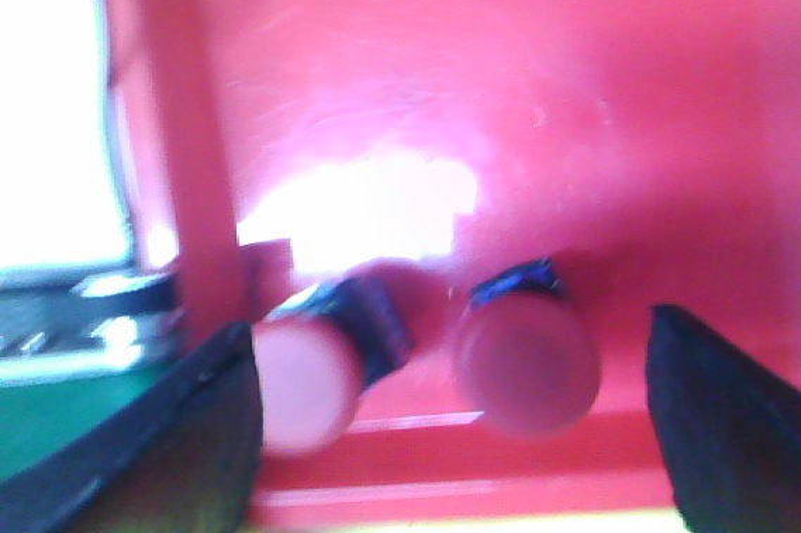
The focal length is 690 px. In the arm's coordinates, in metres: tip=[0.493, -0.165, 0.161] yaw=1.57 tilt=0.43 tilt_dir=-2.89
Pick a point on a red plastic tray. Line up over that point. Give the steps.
Red plastic tray: pixel (621, 68)
Going straight down, the gripper lands at: (488, 316)
Gap right in the picture ≈ 0.044 m
Gap up in the picture ≈ 0.077 m
Picture right, in the arm's axes = (cos(yaw), sin(yaw)) = (cos(1.57), sin(1.57)) = (0.001, 1.000)
Picture up, in the arm's axes = (-sin(yaw), cos(yaw)) = (-1.000, 0.001)
Move = gap right × picture right + gap up × picture up = 0.044 × (0.001, 1.000) + 0.077 × (-1.000, 0.001) = (-0.077, 0.044) m
Goal = tip + move = (0.493, -0.165) + (-0.077, 0.044) = (0.416, -0.121) m
Length of the move = √((-0.077)² + 0.044²) = 0.089 m
Lined up before moving (within 0.02 m)? 0.089 ≥ 0.02, so no
